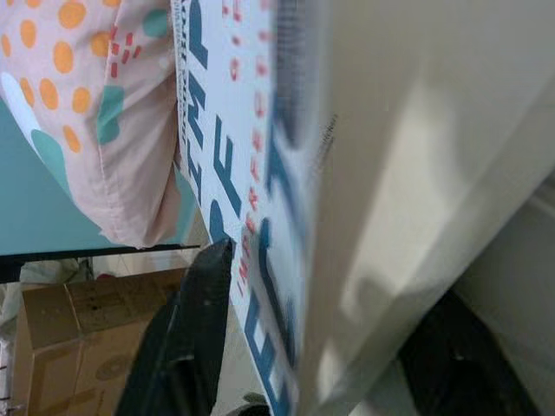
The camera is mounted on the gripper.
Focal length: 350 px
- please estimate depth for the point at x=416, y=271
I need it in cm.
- 6.6 cm.
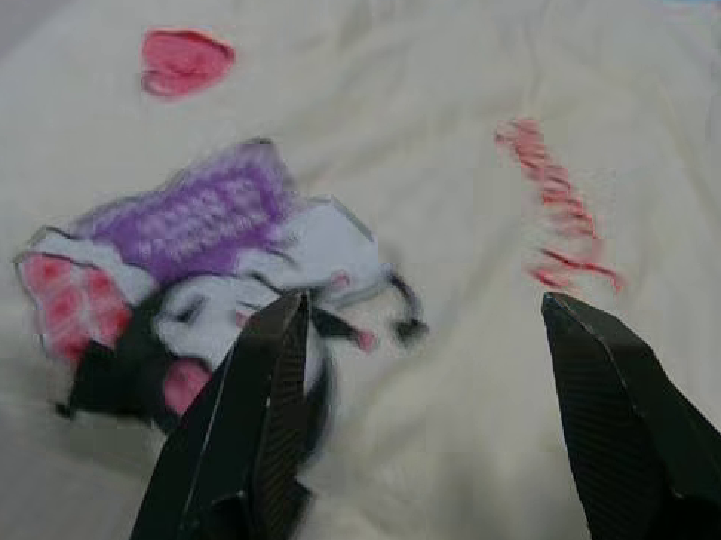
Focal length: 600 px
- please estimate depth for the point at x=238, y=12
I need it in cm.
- 44.8 cm.
